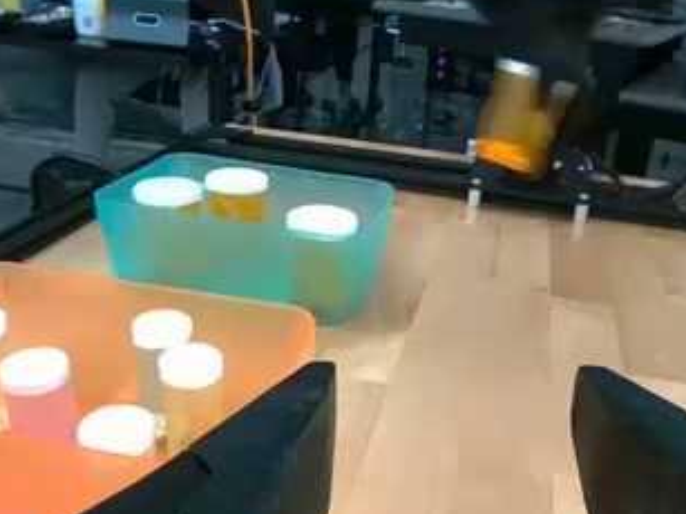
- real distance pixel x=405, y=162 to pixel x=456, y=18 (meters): 0.47
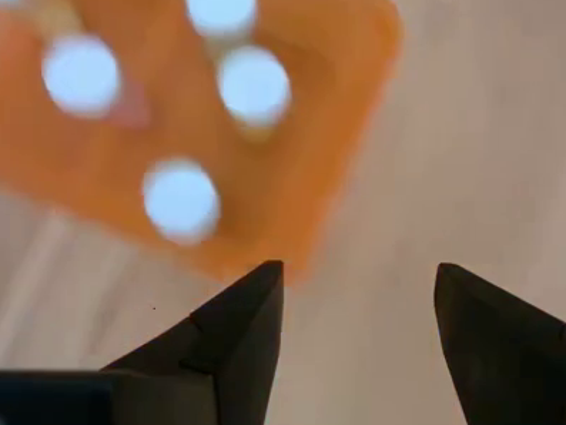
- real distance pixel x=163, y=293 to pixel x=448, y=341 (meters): 0.16
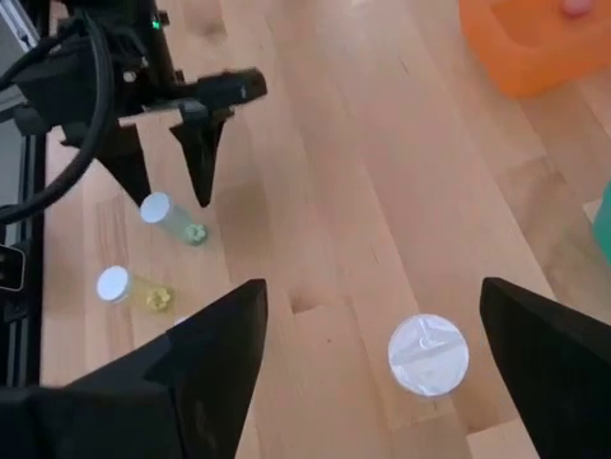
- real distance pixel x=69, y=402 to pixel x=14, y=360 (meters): 0.43
